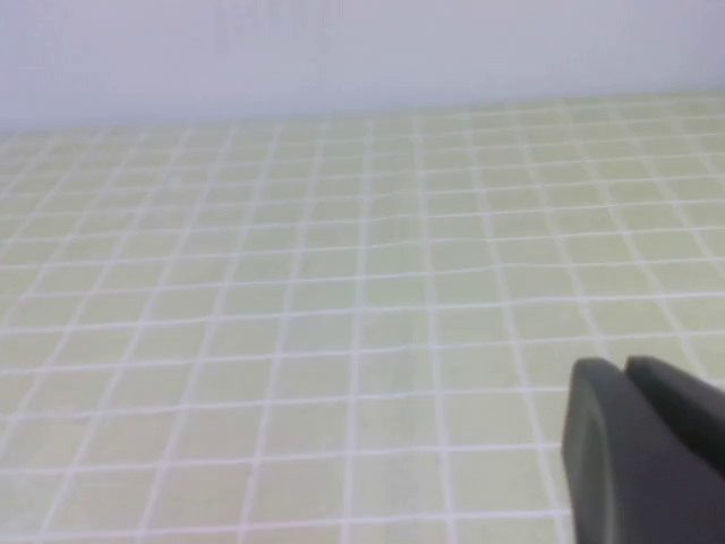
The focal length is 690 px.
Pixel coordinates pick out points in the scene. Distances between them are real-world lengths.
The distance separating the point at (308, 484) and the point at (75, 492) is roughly 0.127 m.
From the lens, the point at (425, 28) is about 0.814 m away.
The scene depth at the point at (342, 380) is 0.442 m.
